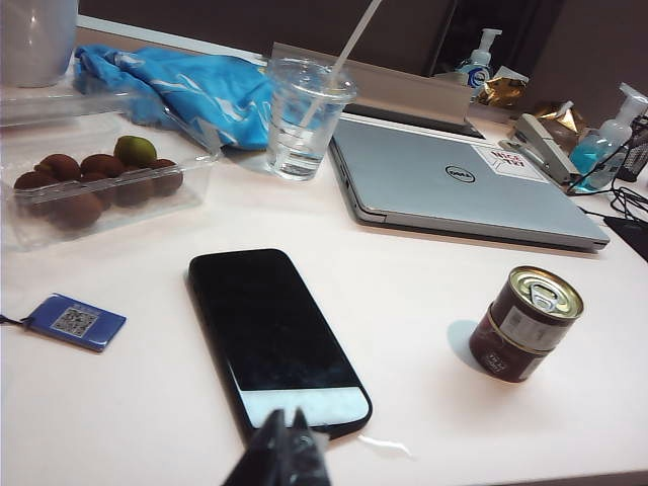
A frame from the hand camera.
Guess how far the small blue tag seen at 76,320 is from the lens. That's 11.4 inches.
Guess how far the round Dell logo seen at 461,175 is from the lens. That's 23.3 inches.
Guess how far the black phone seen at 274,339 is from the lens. That's 12.3 inches.
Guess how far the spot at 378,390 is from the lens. That's 12.4 inches.
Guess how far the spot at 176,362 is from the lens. That's 11.4 inches.
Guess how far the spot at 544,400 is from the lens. That's 13.7 inches.
